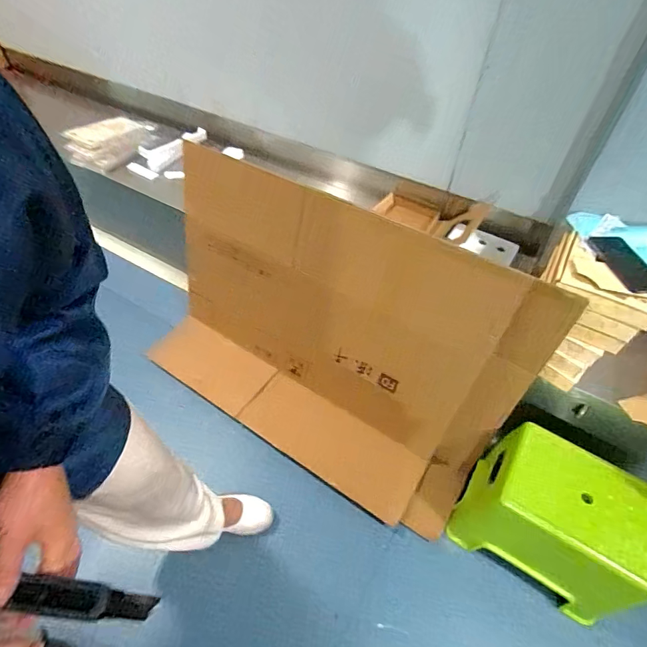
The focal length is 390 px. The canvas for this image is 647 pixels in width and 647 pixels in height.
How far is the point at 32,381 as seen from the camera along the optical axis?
0.356 metres

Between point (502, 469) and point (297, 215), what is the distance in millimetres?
792

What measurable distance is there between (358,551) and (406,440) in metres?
0.323

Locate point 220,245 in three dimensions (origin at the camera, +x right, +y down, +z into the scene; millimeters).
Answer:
(-317, -239, 1216)

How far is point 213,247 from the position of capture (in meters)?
1.244

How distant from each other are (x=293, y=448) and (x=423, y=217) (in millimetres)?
840

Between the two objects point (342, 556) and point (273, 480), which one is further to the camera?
point (273, 480)

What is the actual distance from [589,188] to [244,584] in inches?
52.90

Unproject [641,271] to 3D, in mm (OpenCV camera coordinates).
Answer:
(645, -105, 801)

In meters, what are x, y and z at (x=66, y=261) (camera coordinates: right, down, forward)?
(-0.201, -0.048, 0.309)

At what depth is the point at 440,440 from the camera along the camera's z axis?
1.101 m

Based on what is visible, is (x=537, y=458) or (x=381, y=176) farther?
(x=381, y=176)

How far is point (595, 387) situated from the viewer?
88.1cm

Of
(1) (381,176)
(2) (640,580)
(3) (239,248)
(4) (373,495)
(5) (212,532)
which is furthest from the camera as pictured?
(1) (381,176)

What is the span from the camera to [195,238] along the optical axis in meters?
1.264

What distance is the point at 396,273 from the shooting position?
963mm

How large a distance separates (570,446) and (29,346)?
3.389ft

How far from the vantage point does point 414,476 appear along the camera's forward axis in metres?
1.096

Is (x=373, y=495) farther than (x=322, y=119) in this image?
No

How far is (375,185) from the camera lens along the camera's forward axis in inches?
54.20

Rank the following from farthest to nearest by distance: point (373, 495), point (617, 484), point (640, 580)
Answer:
1. point (373, 495)
2. point (617, 484)
3. point (640, 580)

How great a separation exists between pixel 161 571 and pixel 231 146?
1.392 metres

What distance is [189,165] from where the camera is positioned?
3.580ft
